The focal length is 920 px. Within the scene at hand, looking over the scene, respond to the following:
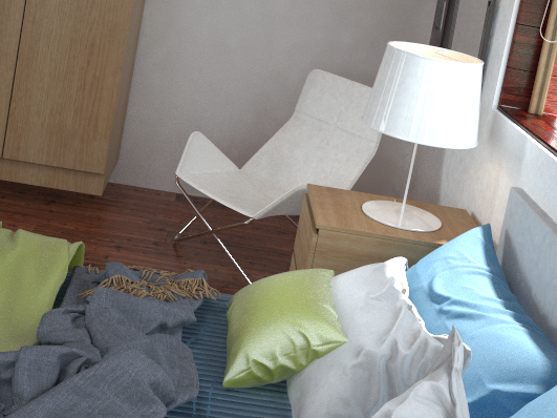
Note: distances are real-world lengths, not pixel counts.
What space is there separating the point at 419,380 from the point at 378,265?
0.60m

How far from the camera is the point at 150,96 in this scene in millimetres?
4509

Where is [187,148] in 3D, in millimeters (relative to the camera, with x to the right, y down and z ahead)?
(-387, -255, 3918)

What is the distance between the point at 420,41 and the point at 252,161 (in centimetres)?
107

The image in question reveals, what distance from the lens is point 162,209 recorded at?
4411mm

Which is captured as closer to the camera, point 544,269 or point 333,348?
point 333,348

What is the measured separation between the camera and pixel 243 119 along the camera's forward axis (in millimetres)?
4569

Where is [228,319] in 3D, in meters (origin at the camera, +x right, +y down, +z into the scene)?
(-0.14, 0.30, 2.64)

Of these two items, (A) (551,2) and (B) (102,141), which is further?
(B) (102,141)

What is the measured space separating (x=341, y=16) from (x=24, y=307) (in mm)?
2488

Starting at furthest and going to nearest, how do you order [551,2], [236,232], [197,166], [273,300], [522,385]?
[236,232] > [197,166] > [551,2] > [273,300] > [522,385]

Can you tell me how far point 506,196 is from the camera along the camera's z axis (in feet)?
10.3

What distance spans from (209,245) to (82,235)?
0.54 m

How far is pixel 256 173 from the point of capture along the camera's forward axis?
4141mm

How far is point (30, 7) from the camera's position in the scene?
3.76 metres

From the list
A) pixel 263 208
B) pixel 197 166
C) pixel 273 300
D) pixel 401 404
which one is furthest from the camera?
pixel 197 166

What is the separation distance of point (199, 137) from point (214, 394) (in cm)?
178

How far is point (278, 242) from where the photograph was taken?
14.1 feet

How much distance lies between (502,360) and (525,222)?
664 mm

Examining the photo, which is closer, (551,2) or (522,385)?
(522,385)

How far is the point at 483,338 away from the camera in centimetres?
237

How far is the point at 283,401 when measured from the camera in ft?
7.85

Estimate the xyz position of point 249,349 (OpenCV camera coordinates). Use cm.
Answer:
(-7, 34, 239)
